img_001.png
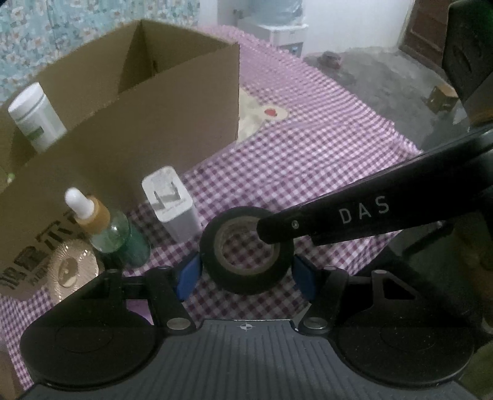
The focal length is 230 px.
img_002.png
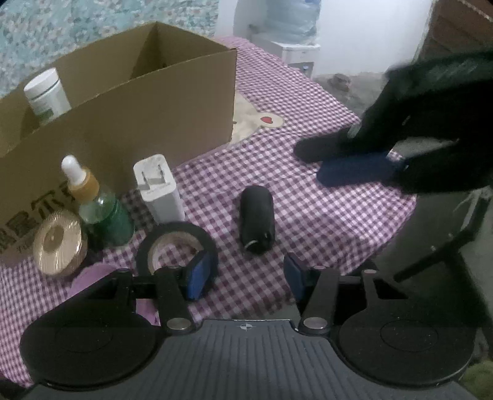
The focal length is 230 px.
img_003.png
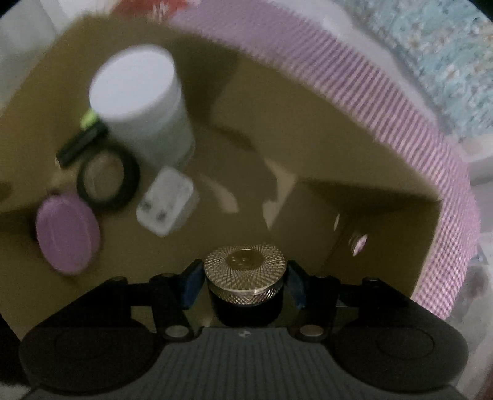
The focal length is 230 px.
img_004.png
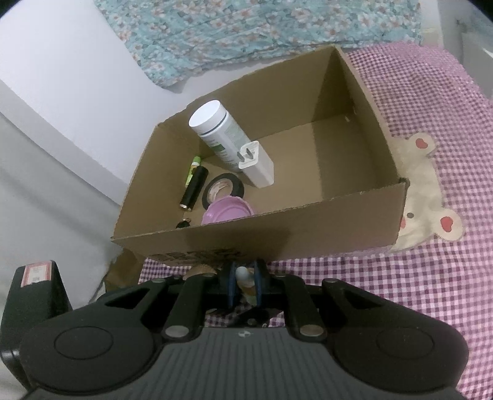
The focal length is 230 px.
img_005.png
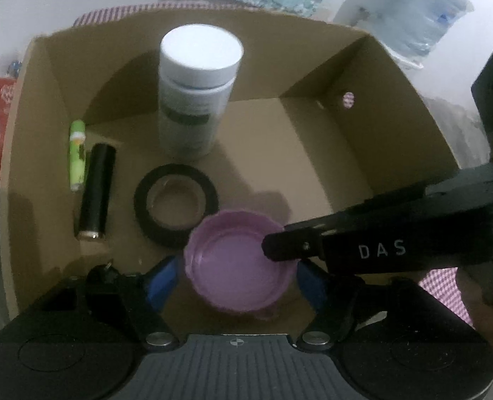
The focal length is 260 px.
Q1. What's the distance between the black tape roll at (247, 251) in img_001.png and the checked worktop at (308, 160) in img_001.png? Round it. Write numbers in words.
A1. twelve centimetres

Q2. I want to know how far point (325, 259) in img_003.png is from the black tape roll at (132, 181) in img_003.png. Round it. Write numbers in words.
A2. twenty-one centimetres

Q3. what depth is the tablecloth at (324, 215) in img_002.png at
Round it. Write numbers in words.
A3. twenty-one centimetres

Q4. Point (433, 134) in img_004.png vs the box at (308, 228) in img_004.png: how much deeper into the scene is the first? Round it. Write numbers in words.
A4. four centimetres

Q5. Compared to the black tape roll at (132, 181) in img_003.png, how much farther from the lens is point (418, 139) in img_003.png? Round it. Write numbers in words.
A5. seven centimetres

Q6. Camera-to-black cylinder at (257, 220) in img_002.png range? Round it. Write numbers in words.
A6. eighteen centimetres

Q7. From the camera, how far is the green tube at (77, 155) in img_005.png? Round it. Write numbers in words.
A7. eighteen centimetres

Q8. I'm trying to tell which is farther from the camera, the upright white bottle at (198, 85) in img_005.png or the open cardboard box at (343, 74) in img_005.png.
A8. the open cardboard box

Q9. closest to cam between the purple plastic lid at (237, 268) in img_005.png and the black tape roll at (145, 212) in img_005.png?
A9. the purple plastic lid

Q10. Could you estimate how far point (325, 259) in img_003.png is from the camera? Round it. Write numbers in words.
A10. twenty-three centimetres

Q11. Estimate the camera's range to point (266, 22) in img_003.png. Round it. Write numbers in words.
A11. twenty-eight centimetres

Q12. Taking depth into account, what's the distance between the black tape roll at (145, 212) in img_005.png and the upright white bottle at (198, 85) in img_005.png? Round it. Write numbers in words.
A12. ten centimetres

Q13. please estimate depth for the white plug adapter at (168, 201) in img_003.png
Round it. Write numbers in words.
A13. eighteen centimetres

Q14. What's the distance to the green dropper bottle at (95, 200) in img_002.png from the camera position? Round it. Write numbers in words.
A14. thirteen centimetres

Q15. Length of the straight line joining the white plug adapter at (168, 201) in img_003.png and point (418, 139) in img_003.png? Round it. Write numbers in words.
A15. thirty-six centimetres

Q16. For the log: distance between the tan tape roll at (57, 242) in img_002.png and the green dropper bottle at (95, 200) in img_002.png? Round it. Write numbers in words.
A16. five centimetres

